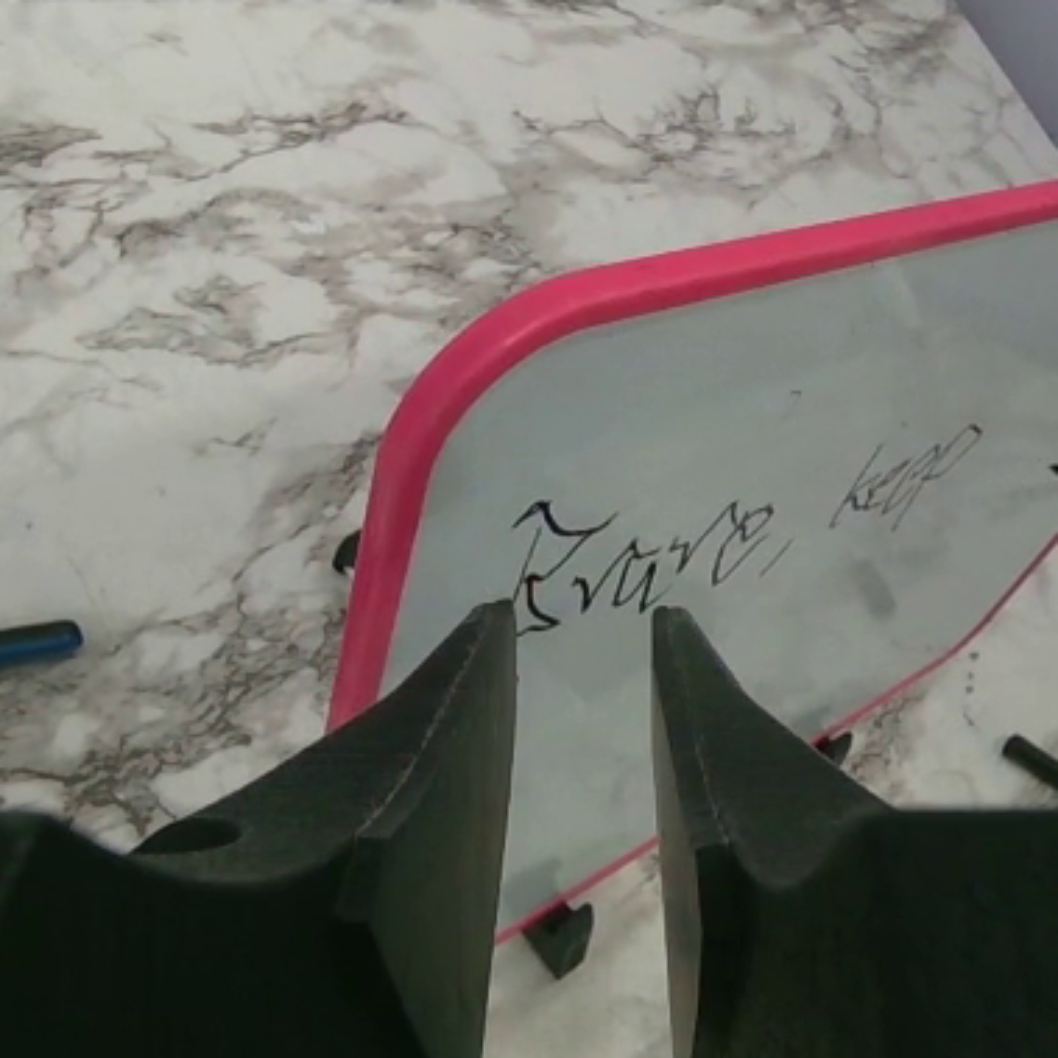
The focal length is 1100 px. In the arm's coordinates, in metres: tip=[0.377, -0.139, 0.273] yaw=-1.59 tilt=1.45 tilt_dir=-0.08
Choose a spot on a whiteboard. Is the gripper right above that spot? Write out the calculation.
Whiteboard: at (785, 436)
Where the gripper would land: (252, 935)
Offset right in the image ~ 0.048 m
Offset up in the image ~ 0.057 m
Image right, in the arm's axes = (cos(yaw), sin(yaw)) = (cos(-1.59), sin(-1.59)) = (-0.019, -1.000)
Image up, in the arm's axes = (-sin(yaw), cos(yaw)) = (1.000, -0.019)
Move = offset right * image right + offset up * image up = 0.048 * (-0.019, -1.000) + 0.057 * (1.000, -0.019) = (0.056, -0.049) m
Goal = tip + move = (0.377, -0.139) + (0.056, -0.049) = (0.433, -0.188) m
Distance to move = sqrt(0.056**2 + (-0.049)**2) = 0.074 m
Lined up (within 0.02 m)? 0.074 >= 0.02, so no
